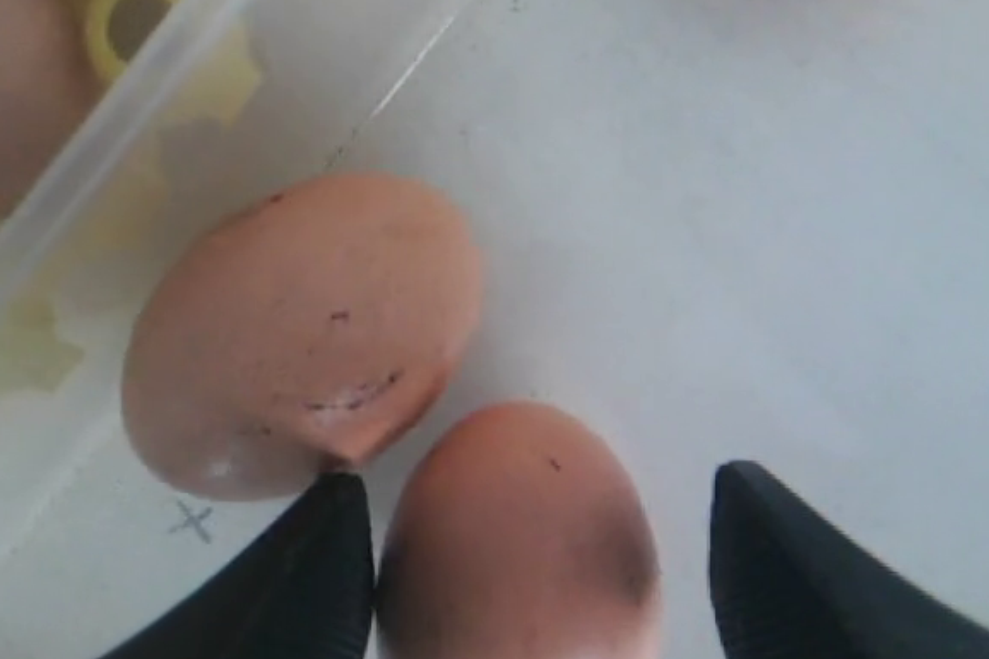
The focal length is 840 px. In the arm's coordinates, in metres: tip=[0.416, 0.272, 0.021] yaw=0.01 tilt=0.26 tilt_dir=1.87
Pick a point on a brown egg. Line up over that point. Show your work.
Brown egg: at (521, 577)
Spot straight below the gripper: (538, 532)
Error right in the image ≈ -0.001 m
Error up in the image ≈ -0.002 m
Image right, in the arm's axes = (cos(yaw), sin(yaw)) = (cos(0.01), sin(0.01)) = (1.000, 0.010)
Image up, in the arm's axes = (-sin(yaw), cos(yaw)) = (-0.010, 1.000)
Move = error right × image right + error up × image up = -0.001 × (1.000, 0.010) + (-0.002) × (-0.010, 1.000) = (-0.001, -0.002) m
Target = tip + move = (0.416, 0.272) + (-0.001, -0.002) = (0.415, 0.270) m
Length of the move = √((-0.001)² + (-0.002)²) = 0.002 m
Already lined up (within 0.02 m)? 0.002 < 0.02, so yes
